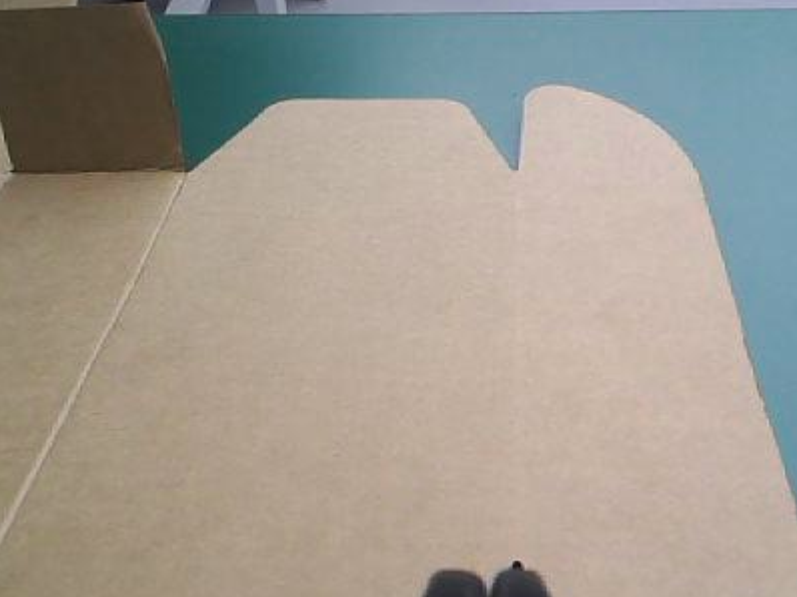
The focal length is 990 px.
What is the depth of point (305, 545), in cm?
34.6
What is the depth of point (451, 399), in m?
0.40
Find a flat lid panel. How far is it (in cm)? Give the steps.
Position in the image: (419, 389)
Opposite edges: (27, 502), (766, 417)
Apparent size = √((766 − 27)² + (502 − 417)²) = 744 px
Actual size ≈ 28.1 cm
Depth = focal length × actual size ÷ apparent size = 990 × 28.1 ÷ 744 = 37.4 cm
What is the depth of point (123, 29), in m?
0.48
